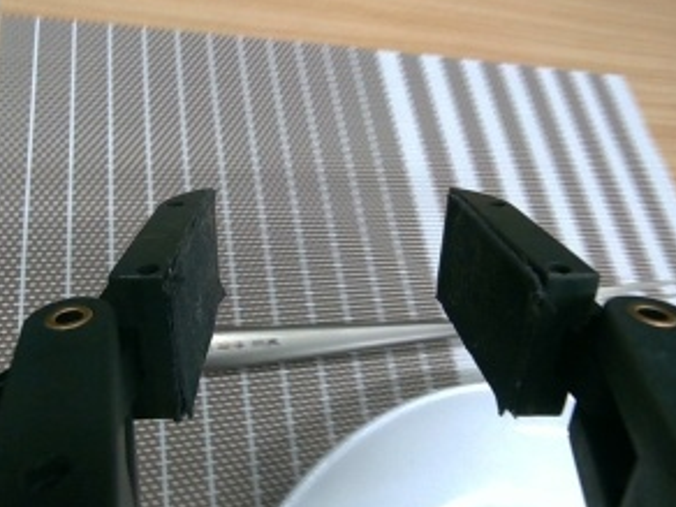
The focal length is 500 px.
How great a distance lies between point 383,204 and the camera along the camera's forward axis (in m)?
0.202

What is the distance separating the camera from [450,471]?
15.9cm

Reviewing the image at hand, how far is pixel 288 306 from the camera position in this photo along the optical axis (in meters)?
0.173

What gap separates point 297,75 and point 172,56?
0.170ft

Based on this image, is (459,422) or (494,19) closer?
(459,422)

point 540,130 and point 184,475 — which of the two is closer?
point 184,475

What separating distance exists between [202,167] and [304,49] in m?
0.078

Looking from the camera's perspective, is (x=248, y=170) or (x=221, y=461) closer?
(x=221, y=461)

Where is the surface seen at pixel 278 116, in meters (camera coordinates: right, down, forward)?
(-0.024, -0.055, 0.202)

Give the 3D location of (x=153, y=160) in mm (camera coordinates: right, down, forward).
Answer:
(-67, -33, 177)

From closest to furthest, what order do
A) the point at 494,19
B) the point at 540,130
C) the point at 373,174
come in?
the point at 373,174 → the point at 540,130 → the point at 494,19

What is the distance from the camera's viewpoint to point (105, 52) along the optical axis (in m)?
0.187

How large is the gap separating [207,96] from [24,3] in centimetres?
7.8

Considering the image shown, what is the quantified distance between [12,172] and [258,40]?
11.2cm

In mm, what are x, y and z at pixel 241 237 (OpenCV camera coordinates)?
(-34, -6, 177)

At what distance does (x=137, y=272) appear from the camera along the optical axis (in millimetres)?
76

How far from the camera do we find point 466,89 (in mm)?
243

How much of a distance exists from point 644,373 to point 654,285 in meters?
0.197

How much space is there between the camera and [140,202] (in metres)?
0.169

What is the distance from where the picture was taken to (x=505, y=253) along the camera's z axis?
88mm

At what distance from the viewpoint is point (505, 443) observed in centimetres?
16.4

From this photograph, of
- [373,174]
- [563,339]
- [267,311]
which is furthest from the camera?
[373,174]

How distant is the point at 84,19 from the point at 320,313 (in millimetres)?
147
